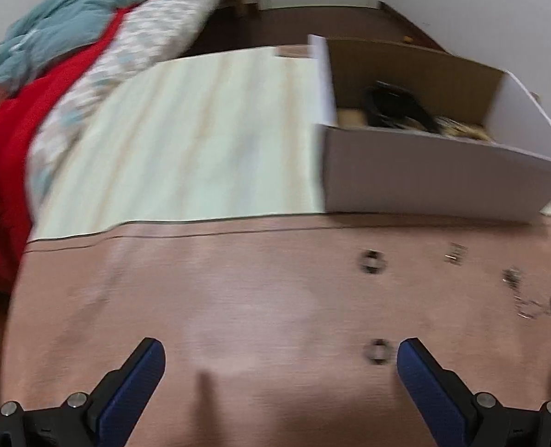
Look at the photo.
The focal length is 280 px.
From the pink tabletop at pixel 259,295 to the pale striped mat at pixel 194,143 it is 15 cm.
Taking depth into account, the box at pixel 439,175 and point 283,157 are 11 cm apart.
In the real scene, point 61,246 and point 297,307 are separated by 21 cm, point to point.
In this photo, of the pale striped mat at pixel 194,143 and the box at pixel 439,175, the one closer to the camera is the box.
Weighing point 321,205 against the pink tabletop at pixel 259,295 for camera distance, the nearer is the pink tabletop at pixel 259,295.
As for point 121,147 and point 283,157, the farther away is point 121,147.
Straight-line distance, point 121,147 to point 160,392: 23 cm.
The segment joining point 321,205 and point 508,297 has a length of 14 cm.
